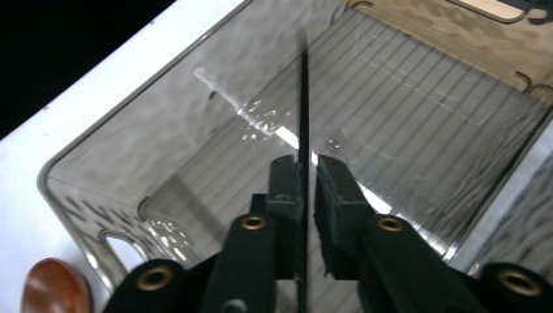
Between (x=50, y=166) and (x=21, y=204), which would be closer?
(x=50, y=166)

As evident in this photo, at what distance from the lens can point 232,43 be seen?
0.175 m

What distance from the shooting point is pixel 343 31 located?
235 millimetres

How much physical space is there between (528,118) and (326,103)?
0.430ft

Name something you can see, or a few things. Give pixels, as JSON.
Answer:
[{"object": "black chopstick", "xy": [303, 111]}]

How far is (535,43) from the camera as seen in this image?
17.7 cm

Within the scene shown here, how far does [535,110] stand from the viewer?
0.186 metres

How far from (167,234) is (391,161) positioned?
15.9cm

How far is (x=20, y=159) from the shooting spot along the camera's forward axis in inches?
9.32

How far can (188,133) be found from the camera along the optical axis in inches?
7.67

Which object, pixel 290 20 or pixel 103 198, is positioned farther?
pixel 290 20

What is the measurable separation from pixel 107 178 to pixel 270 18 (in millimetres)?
142

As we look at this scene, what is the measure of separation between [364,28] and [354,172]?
5.03 inches

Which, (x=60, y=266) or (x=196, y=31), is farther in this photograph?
(x=196, y=31)

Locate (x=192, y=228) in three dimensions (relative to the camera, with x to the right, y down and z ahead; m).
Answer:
(-0.057, 0.049, 0.192)

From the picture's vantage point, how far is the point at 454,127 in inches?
7.44

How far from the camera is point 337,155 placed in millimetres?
194

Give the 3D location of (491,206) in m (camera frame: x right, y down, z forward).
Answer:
(0.129, 0.030, 0.169)
